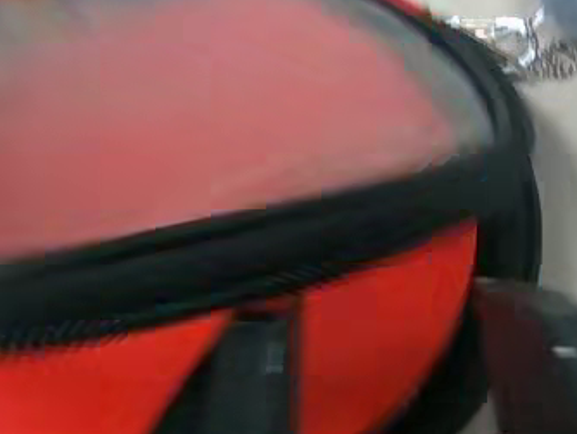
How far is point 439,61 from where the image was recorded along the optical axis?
160 millimetres

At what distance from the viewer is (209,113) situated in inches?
6.19

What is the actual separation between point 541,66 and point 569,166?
34 mm

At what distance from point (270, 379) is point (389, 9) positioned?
5.04 inches

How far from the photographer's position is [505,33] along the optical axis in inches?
7.89

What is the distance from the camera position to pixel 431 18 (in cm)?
17.0

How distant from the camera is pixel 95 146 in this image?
15.5cm

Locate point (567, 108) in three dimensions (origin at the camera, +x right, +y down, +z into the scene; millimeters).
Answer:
(76, -30, 182)

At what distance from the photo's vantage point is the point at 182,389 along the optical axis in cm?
6.9

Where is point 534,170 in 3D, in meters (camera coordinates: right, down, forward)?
(0.062, -0.012, 0.170)

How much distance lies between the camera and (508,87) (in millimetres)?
168

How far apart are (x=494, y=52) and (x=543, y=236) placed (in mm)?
63

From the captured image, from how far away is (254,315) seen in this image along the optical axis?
0.079 m

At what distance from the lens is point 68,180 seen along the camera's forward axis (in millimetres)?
148

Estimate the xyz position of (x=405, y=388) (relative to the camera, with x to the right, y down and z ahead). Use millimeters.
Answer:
(22, 32, 125)
